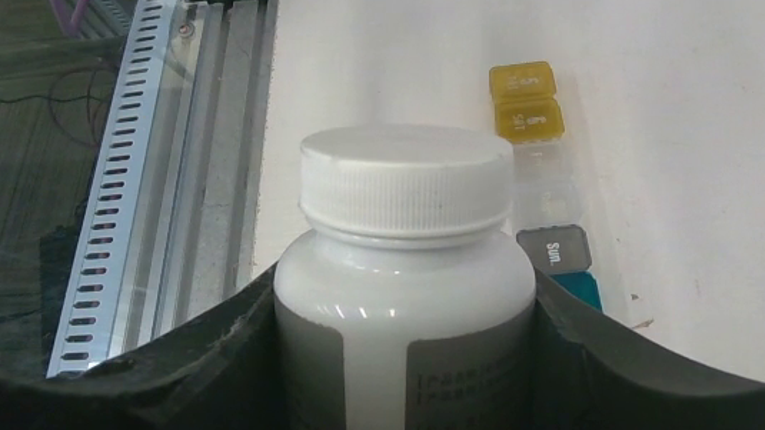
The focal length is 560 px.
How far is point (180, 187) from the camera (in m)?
0.392
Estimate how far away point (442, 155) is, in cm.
9.2
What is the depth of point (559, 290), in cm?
11.2
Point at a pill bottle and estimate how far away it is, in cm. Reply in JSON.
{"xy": [402, 340], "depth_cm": 9.0}
